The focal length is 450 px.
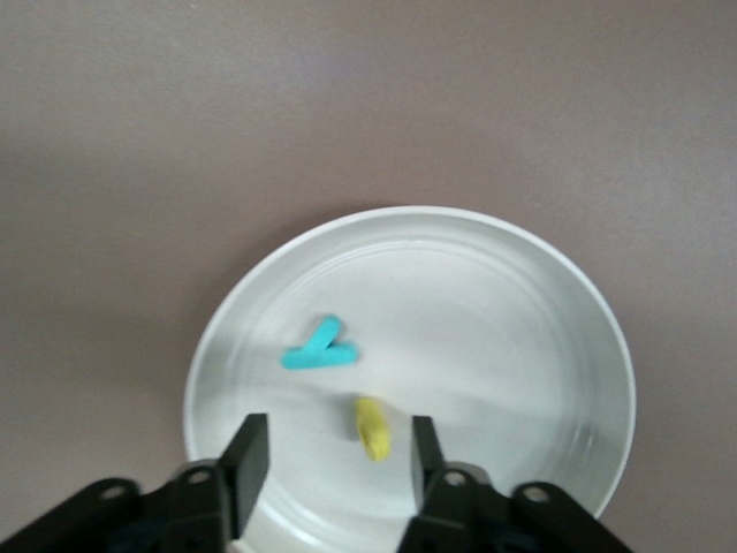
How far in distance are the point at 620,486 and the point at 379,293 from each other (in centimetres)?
17.0

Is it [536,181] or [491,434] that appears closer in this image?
[536,181]

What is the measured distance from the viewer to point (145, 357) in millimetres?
215

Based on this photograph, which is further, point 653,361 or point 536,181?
point 653,361

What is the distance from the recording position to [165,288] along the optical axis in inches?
8.17

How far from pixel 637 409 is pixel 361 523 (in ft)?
0.507

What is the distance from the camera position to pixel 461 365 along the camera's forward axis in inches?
8.46

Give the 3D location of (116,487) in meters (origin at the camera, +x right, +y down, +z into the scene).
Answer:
(-0.063, 0.052, 0.109)

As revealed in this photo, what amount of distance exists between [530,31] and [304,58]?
0.317 ft

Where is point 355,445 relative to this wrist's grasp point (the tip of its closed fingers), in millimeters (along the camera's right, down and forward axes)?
(3, 23, 58)

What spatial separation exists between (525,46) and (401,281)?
11.4cm

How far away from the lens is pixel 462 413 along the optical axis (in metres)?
0.220

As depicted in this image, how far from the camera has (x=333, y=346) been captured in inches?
8.26

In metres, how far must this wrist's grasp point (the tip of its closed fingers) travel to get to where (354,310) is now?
0.062

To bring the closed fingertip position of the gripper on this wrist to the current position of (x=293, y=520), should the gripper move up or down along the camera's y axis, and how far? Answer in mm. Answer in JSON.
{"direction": "down", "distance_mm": 62}

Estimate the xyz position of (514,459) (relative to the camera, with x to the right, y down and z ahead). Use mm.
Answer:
(73, 92, 226)

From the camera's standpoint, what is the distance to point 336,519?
0.228 meters

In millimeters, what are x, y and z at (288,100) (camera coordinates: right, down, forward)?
(-36, -76, 191)

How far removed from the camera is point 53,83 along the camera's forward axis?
0.187 metres

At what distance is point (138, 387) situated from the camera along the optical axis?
0.715 feet

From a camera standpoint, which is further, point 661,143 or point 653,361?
point 653,361

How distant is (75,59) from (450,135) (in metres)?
0.162

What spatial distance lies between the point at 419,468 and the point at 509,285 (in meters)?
0.103

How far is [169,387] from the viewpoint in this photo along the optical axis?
8.60 inches

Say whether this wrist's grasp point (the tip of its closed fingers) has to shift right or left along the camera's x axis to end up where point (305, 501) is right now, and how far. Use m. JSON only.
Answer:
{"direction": "left", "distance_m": 0.023}
